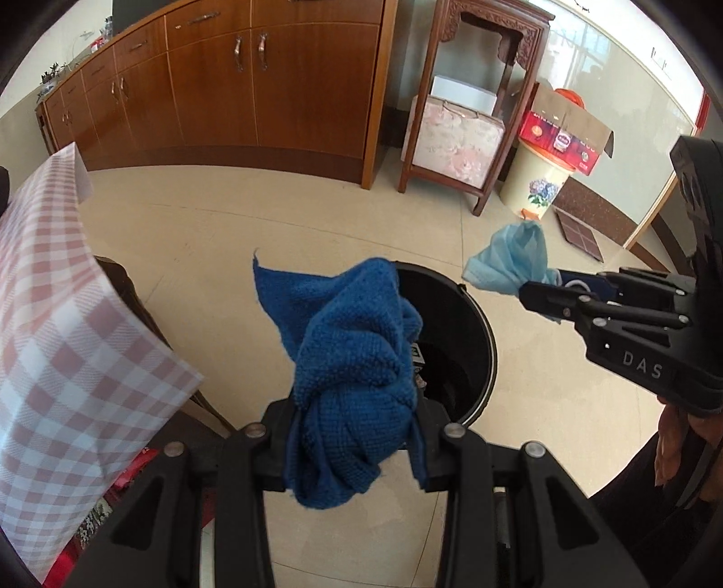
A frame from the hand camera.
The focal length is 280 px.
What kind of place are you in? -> A room with a tiled floor
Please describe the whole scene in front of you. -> In the middle, my gripper holds a dark blue cloth by a black bucket on a pale tiled floor, and another gripper marked DAS holds a light blue cloth on the right. A checked cloth hangs down on the left. Behind are curved wooden cabinets, a tall wooden stand with boxes on its lower shelf, and a pale bin with a red box on top.
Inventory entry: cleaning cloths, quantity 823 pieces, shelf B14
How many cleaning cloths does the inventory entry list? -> The entry lists 823 pieces.
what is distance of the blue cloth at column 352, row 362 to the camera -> 0.086 metres.
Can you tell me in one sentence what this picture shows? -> A gripper holds a bunched dark blue cloth in front of a round black bucket, while a second gripper on the right holds a light blue cloth.
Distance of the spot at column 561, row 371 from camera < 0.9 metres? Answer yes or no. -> yes
